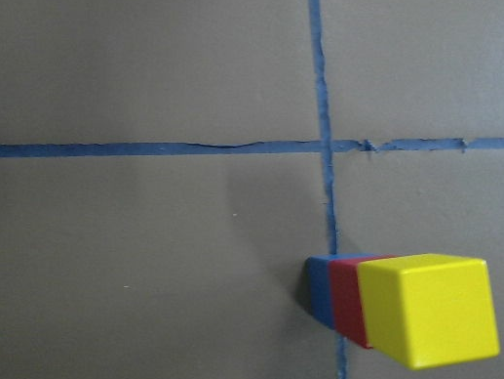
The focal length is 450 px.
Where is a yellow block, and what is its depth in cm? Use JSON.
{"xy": [427, 304], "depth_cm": 22.2}
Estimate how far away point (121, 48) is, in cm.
35.8
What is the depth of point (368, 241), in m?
0.38
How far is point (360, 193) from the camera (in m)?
0.38
